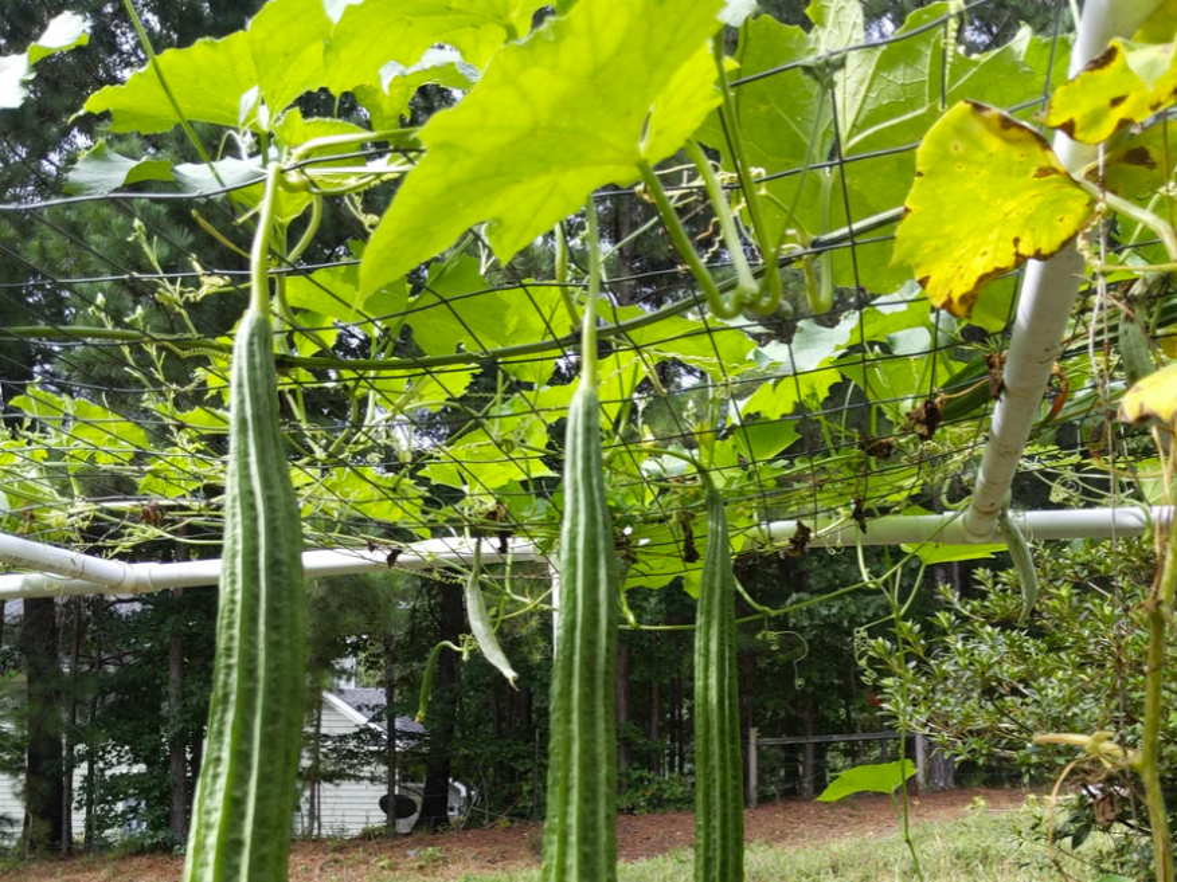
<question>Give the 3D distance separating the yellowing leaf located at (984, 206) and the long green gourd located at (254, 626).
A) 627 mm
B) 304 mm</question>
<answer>A) 627 mm</answer>
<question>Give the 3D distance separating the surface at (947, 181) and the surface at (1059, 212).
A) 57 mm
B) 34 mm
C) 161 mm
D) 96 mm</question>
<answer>D) 96 mm</answer>
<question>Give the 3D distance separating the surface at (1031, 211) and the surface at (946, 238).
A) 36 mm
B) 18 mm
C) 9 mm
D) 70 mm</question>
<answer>D) 70 mm</answer>
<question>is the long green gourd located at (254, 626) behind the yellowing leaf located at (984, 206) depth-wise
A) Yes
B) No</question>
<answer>B) No</answer>
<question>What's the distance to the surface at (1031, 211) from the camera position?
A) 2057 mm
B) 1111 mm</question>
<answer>B) 1111 mm</answer>
